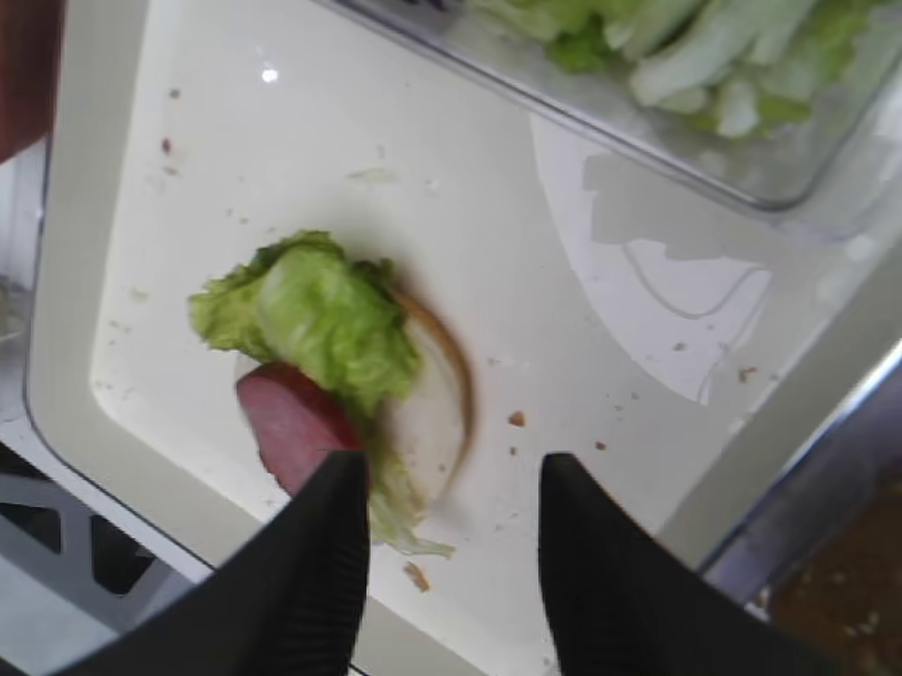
* **jaw tips to the meat patty seen at (x=299, y=423) forward along the gripper's axis:** 9.1 cm
* **the meat patty seen at (x=299, y=423) left-right offset relative to the gripper:** left: 4.8 cm
